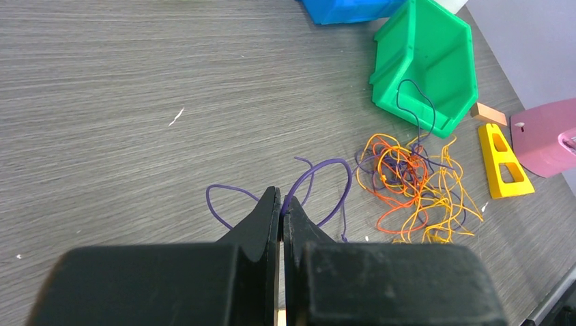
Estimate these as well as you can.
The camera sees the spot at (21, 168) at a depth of 22.2cm.
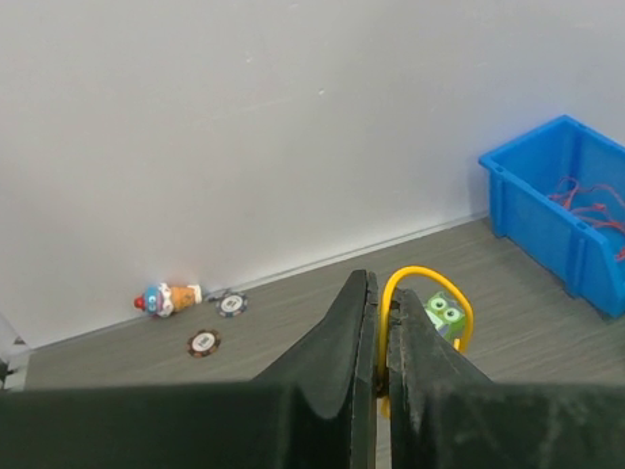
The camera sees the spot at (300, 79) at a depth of 65.2cm.
